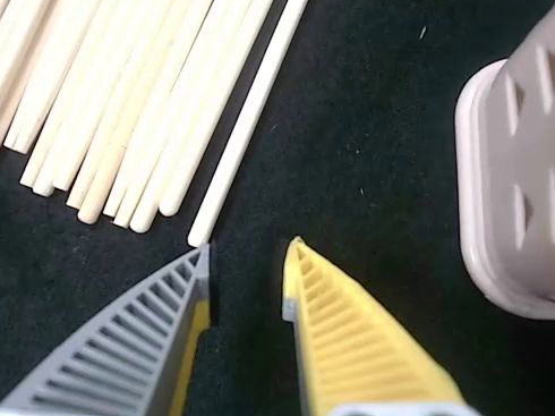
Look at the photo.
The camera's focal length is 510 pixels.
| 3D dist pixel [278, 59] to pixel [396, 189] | 5.2 centimeters |
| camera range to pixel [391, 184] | 15.1 centimeters |
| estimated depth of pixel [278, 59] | 15.3 centimeters |
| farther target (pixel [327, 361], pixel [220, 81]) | Pixel [220, 81] |
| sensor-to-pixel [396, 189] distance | 15.1 centimeters |
